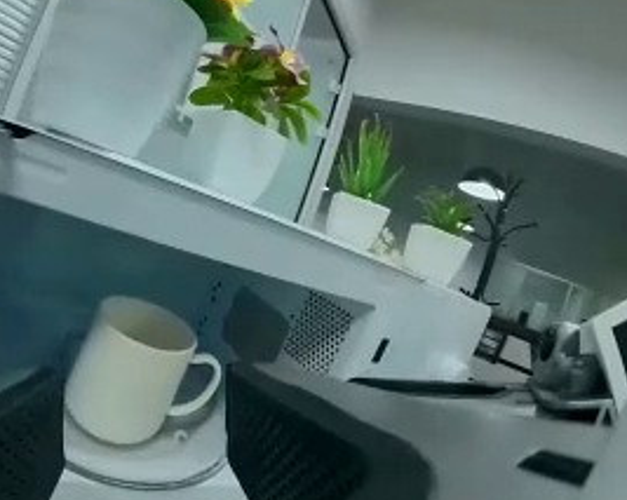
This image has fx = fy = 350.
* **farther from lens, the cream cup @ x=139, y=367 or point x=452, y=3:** Point x=452, y=3
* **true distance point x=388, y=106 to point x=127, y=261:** 2.5 m
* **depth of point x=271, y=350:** 0.4 m
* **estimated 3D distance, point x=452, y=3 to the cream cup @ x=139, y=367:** 3.0 m
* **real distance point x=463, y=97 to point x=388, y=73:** 0.5 m
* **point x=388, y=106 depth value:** 2.6 m
